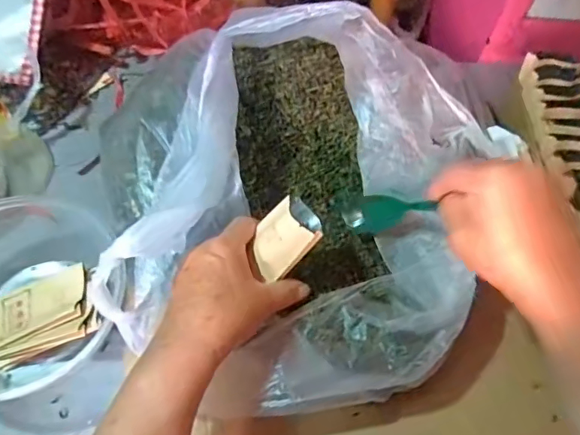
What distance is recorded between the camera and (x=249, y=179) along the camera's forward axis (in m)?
0.54

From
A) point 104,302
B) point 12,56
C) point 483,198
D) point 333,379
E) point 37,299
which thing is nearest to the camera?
point 483,198

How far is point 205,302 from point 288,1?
728 millimetres

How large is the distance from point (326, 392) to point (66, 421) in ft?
0.73

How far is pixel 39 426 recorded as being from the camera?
1.386ft

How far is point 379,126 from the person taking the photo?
18.58 inches

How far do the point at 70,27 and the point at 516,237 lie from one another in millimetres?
498

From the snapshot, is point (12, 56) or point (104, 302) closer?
point (104, 302)

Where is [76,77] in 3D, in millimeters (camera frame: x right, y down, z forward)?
(-243, -159, 581)

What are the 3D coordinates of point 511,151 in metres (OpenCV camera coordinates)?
(0.211, -0.063, 0.483)

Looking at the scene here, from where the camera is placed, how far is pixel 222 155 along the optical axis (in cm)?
43.5

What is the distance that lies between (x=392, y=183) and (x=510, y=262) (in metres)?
0.17

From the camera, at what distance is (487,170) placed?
12.54 inches

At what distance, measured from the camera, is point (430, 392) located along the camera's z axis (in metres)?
0.42

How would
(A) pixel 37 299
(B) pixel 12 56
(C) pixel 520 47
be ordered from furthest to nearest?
(C) pixel 520 47, (B) pixel 12 56, (A) pixel 37 299

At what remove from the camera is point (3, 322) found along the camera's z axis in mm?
443

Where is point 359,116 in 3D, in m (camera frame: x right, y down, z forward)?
(0.065, -0.095, 0.478)

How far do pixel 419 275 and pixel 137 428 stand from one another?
0.855ft

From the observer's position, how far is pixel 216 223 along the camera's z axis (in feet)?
1.51

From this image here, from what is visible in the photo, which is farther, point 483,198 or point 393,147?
point 393,147

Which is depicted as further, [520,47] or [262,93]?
[520,47]

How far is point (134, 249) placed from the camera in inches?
13.42

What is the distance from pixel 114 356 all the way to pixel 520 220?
1.167 ft
